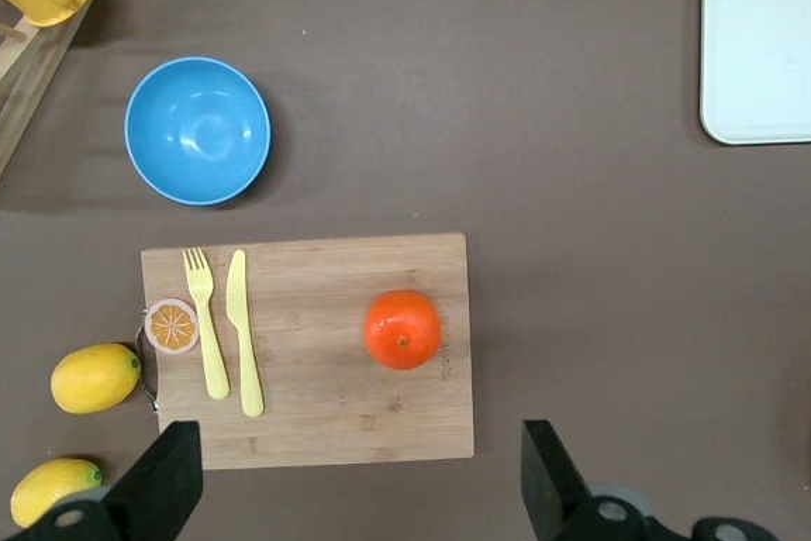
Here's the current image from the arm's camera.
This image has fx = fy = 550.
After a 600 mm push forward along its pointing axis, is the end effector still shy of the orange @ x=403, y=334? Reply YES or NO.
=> NO
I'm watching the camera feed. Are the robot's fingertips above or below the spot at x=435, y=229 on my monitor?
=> Below
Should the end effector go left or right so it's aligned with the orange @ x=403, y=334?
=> Right
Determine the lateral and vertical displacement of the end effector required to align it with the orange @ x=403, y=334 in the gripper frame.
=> 15 mm right, then 64 mm down
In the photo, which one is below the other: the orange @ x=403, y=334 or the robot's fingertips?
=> The robot's fingertips
